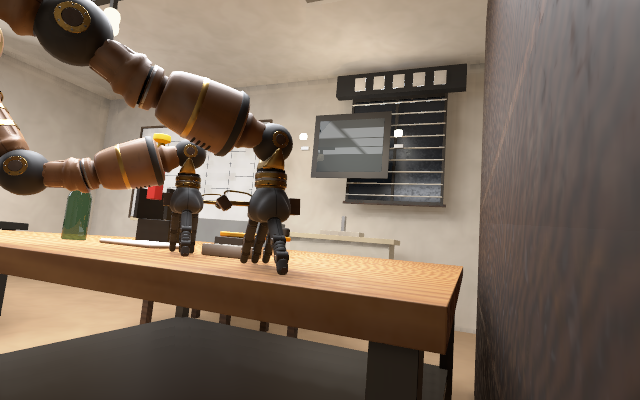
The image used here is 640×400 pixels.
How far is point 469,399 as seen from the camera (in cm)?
207.2

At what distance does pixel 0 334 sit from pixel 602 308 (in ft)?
11.234

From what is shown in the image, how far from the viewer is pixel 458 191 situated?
4095 millimetres

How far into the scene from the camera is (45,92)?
547.3 cm

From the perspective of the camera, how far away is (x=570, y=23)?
0.856 ft

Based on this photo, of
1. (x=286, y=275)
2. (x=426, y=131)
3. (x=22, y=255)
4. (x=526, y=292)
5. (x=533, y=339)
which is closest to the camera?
(x=533, y=339)

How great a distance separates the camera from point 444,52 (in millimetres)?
4036

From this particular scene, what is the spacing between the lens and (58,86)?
564.2 cm

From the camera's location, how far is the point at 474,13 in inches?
131.72

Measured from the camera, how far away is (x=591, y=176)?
20.4 cm

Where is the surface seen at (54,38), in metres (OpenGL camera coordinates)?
(-0.362, 0.220, -0.499)

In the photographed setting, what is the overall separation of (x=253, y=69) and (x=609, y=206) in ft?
16.616

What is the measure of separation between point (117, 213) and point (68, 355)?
506.3cm

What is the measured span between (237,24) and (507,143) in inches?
149.29

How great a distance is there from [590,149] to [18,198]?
6667 mm

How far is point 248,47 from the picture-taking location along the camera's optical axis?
4280 millimetres

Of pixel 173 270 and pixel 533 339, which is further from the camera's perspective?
pixel 173 270

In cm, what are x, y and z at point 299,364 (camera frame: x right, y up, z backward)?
(-9.2, -73.7, -163.9)

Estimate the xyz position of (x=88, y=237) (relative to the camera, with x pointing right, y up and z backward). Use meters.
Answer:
(-0.939, -0.152, -1.485)

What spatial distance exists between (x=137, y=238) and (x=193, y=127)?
89.7 centimetres

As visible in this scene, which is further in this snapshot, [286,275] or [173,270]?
[286,275]

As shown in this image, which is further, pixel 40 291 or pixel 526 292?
pixel 40 291

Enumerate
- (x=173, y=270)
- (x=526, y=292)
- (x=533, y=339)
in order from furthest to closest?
1. (x=173, y=270)
2. (x=526, y=292)
3. (x=533, y=339)
